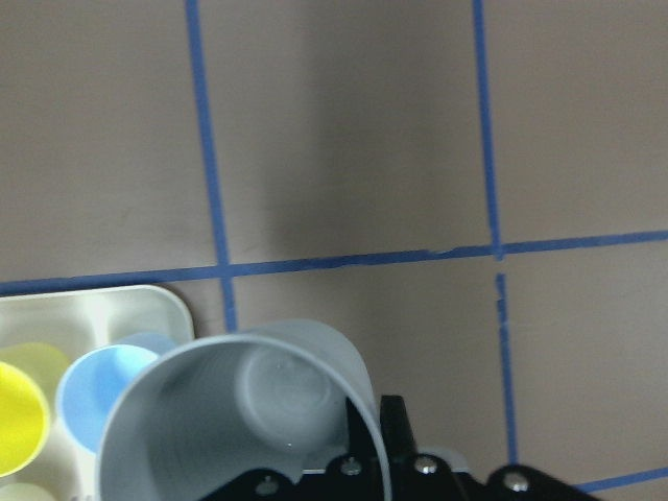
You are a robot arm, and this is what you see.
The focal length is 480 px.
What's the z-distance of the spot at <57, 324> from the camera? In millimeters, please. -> 366 millimeters.
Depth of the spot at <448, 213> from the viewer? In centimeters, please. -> 41.6 centimeters.
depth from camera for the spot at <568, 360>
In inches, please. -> 17.5 inches.
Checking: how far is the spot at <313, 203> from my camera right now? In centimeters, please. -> 39.6 centimeters.
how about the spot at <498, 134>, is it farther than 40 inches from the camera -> No.
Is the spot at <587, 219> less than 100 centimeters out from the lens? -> Yes.
